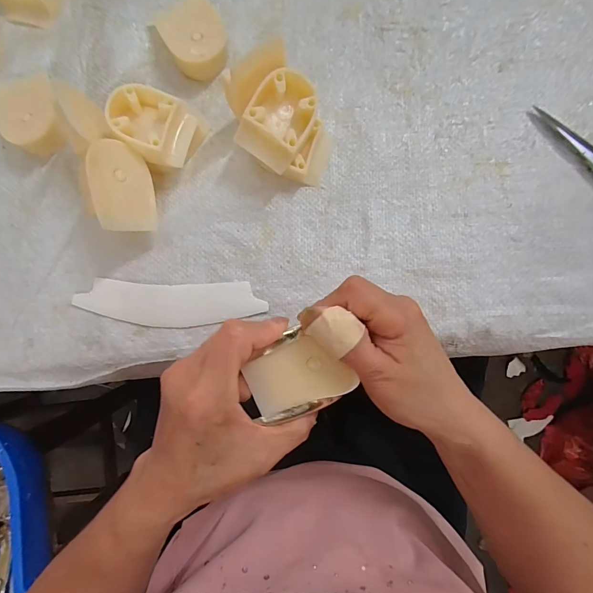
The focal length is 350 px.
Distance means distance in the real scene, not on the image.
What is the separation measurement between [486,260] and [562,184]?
0.289ft

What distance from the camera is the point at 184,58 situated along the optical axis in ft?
0.991

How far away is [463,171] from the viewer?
0.310 metres

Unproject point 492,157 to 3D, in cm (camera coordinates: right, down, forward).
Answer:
(16.0, -11.2, 31.1)

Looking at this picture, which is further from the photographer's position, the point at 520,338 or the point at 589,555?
the point at 520,338

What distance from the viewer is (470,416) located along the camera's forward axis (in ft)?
0.674

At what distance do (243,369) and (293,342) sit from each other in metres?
0.033

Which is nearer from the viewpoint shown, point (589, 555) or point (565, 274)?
point (589, 555)

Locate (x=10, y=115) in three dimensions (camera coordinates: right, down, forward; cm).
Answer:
(-23.4, -14.6, 28.8)

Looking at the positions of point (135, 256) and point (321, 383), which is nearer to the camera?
point (321, 383)

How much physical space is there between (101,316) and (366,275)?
8.72 inches

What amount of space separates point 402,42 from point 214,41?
15.7cm

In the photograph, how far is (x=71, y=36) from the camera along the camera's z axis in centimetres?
31.7

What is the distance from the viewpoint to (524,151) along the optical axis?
12.31 inches

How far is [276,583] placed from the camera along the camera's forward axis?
8.07 inches

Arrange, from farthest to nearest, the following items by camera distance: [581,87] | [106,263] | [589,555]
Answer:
[581,87] → [106,263] → [589,555]

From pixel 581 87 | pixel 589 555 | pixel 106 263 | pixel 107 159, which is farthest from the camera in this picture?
pixel 581 87

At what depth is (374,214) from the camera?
0.996ft

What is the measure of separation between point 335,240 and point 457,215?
0.101m

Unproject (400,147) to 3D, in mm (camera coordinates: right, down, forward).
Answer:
(85, -122, 310)

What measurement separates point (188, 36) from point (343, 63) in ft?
0.423

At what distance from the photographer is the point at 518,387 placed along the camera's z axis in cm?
97.6

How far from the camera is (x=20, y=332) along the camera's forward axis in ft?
0.914
